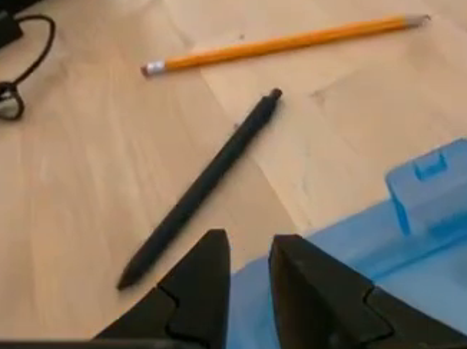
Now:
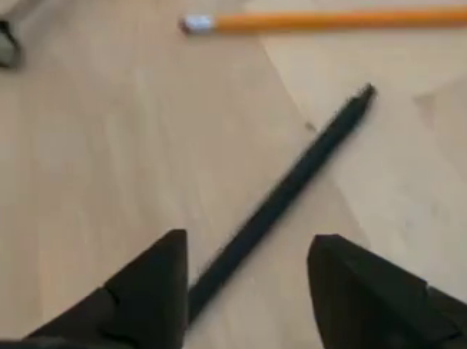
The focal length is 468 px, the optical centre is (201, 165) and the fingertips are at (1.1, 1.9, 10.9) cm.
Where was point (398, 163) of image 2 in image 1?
[299, 140]
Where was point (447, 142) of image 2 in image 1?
[334, 120]
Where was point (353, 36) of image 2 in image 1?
[266, 59]
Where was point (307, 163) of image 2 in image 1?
[231, 147]
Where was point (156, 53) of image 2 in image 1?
[124, 93]
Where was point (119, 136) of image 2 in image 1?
[96, 155]
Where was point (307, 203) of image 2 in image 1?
[234, 177]
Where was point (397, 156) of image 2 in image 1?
[298, 135]
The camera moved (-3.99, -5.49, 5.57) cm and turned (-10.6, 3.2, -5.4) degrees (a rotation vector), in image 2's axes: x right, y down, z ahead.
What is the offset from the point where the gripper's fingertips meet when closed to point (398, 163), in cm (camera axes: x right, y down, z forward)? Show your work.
In image 1: (299, 140)
Lens distortion: small
Without the rotation = (299, 140) rotated by (10.6, -3.2, 5.4) degrees = (280, 61)
Disparity in x = 280 - 398 = -118 px
Pixels from centre = 280 - 201 = 79 px
Depth = (focal length * move right - pixels from centre * move ahead) / disparity = (468 * (-3.99) - 79 * 5.57) / (-118) = (-1867.32 - 440.03) / (-118) = -2307.35 / (-118) = 19.6 cm
Right of the camera = (x - centre x) * depth / focal length = (398 - 201) * 19.6 / 468 = 8.3 cm
Down from the camera = (y - centre y) * depth / focal length = (163 - 165) * 19.6 / 468 = -0.1 cm
Offset = (right, down, depth) - fingertips = (8.3, -0.1, 19.6) - (1.1, 1.9, 10.9) = (7.2, -2.0, 8.7) cm
Between the fingers? no
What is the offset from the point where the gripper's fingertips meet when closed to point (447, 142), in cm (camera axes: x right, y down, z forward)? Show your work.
In image 1: (334, 120)
Lens distortion: small
Without the rotation = (334, 120) rotated by (10.6, -3.2, 5.4) degrees = (318, 43)
Disparity in x = 318 - 447 = -129 px
Pixels from centre = 318 - 201 = 117 px
Depth = (focal length * move right - pixels from centre * move ahead) / disparity = (468 * (-3.99) - 117 * 5.57) / (-129) = (-1867.32 - 651.69) / (-129) = -2519.01 / (-129) = 19.5 cm
Right of the camera = (x - centre x) * depth / focal length = (447 - 201) * 19.5 / 468 = 10.2 cm
Down from the camera = (y - centre y) * depth / focal length = (142 - 165) * 19.5 / 468 = -1.0 cm
Offset = (right, down, depth) - fingertips = (10.2, -1.0, 19.5) - (1.1, 1.9, 10.9) = (9.1, -2.9, 8.6) cm
Between the fingers? no
